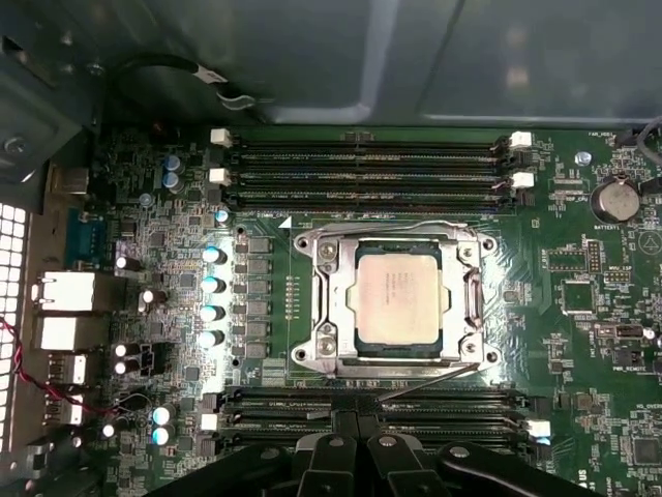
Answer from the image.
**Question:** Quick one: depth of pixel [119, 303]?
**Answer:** 20.1 cm.

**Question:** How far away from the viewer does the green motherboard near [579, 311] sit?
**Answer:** The green motherboard near [579, 311] sits about 20.4 cm away.

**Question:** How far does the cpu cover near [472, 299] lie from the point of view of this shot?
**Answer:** The depth is 19.9 cm.

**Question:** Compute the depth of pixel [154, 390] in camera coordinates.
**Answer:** Around 20.0 cm.

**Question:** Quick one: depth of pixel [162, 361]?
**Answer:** The camera is 20.1 cm from pixel [162, 361].

